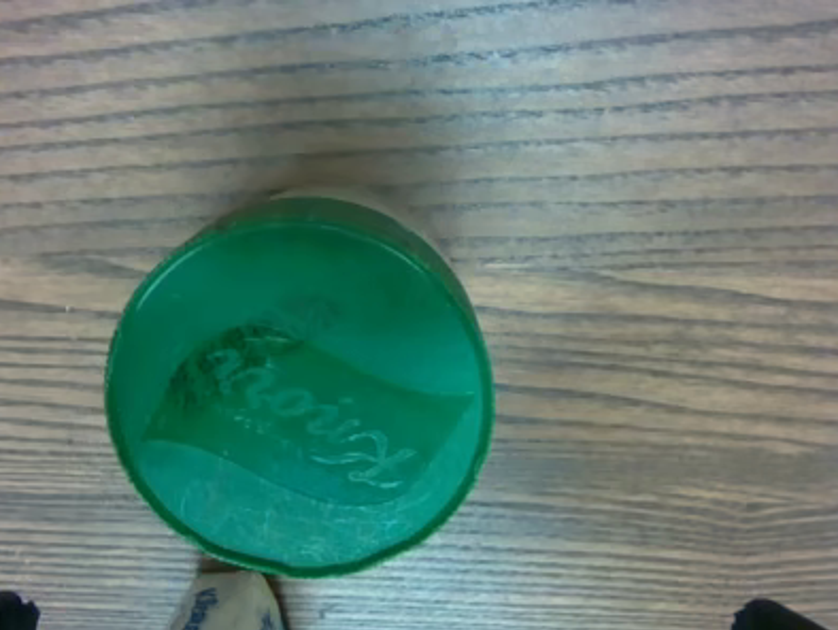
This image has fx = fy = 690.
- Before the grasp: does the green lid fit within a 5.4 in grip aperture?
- Yes
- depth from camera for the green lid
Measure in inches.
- I'd say 4.5 in.
